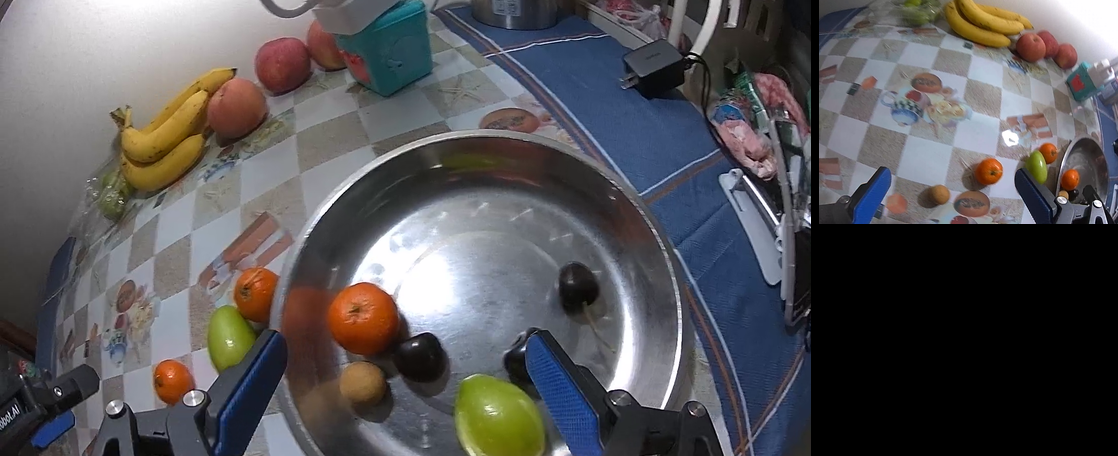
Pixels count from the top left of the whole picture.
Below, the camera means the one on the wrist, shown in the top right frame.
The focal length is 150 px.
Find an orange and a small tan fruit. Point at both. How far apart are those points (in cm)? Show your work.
Orange: at (988, 170), depth ~ 17.6 cm
Small tan fruit: at (940, 194), depth ~ 16.4 cm
Difference across the image ~ 6.5 cm
Depth difference = 17.6 - 16.4 = 1.2 cm
Total distance = sqrt(difference across the image**2 + depth difference**2) = sqrt(6.5**2 + 1.2**2) = 6.6 cm
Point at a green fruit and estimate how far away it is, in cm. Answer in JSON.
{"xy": [1036, 170], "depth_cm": 18.0}
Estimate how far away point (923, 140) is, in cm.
20.6
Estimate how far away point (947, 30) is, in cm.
30.1
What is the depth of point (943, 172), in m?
0.20
